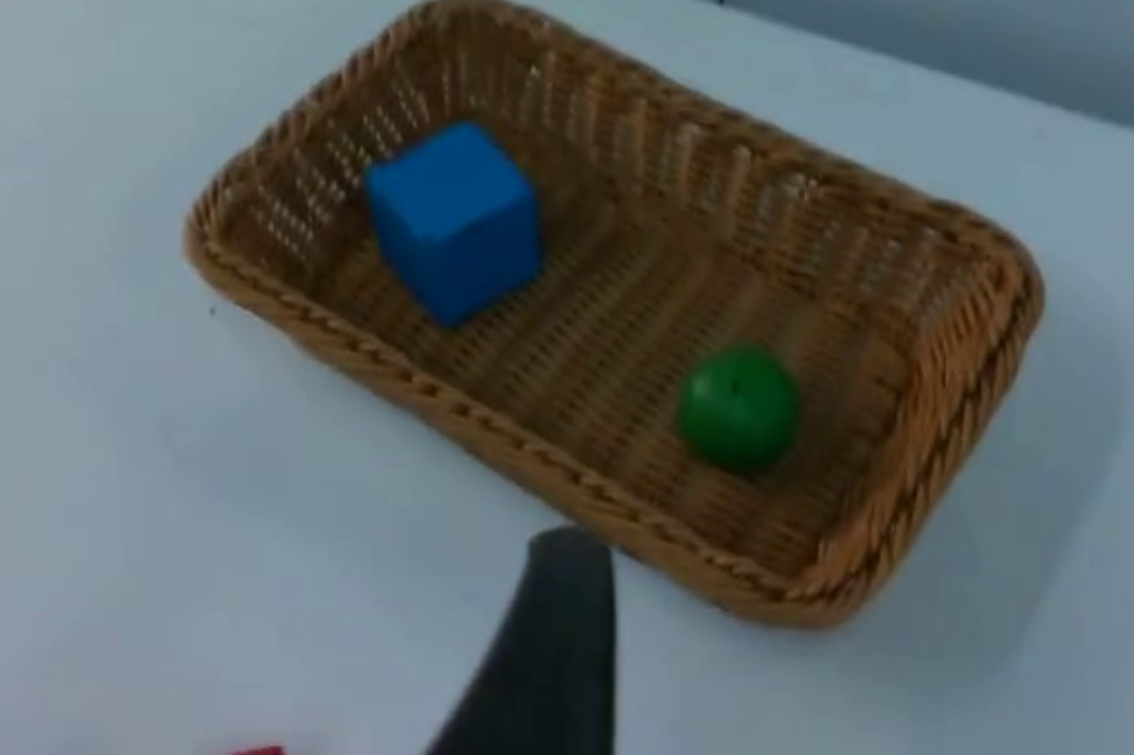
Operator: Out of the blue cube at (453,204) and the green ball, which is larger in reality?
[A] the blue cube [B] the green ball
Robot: [A]
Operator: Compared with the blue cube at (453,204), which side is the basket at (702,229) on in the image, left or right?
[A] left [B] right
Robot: [B]
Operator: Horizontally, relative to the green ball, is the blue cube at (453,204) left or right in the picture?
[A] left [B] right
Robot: [A]
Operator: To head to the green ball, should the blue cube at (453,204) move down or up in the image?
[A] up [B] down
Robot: [B]
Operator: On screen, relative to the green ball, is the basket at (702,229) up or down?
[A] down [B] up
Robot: [B]
